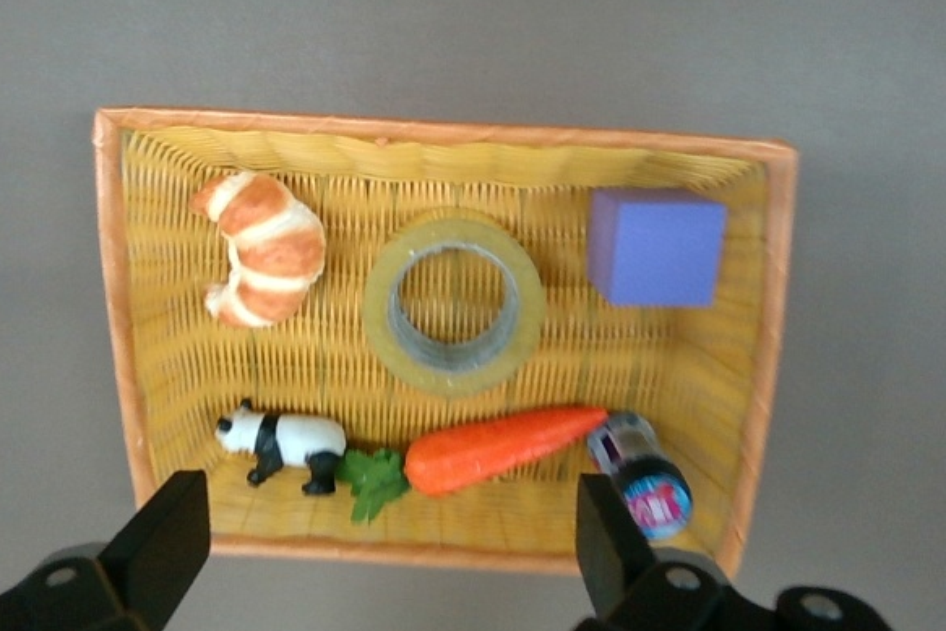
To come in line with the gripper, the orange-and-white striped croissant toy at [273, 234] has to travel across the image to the right.
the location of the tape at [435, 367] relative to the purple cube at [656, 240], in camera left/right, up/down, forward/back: 13 centimeters left, 8 centimeters down and 4 centimeters forward
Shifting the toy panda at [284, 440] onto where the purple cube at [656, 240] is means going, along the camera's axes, 23 centimeters right, 13 centimeters up and 7 centimeters back.
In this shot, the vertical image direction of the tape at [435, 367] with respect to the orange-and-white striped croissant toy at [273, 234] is down.
